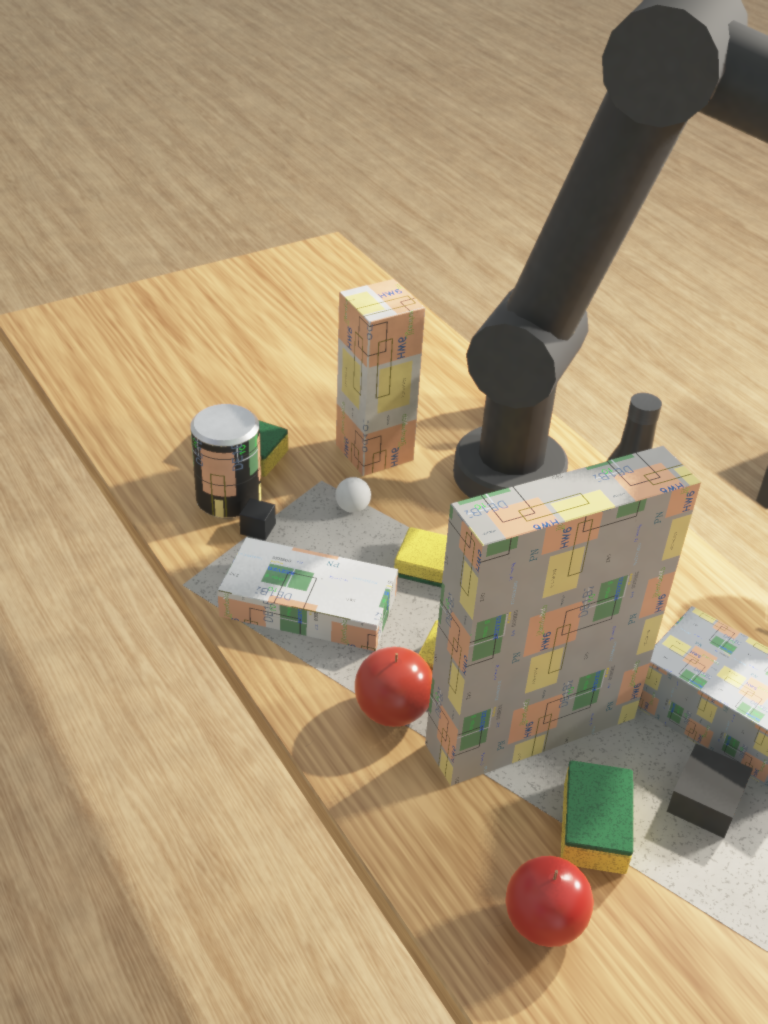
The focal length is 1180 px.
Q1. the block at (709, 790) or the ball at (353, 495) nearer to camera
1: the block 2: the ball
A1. 1: the block

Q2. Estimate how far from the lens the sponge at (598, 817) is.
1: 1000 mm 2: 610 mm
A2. 1: 1000 mm

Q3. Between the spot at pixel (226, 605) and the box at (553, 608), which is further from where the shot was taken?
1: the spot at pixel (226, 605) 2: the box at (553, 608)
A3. 1: the spot at pixel (226, 605)

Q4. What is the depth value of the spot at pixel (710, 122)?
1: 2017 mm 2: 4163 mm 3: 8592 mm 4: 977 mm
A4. 2: 4163 mm

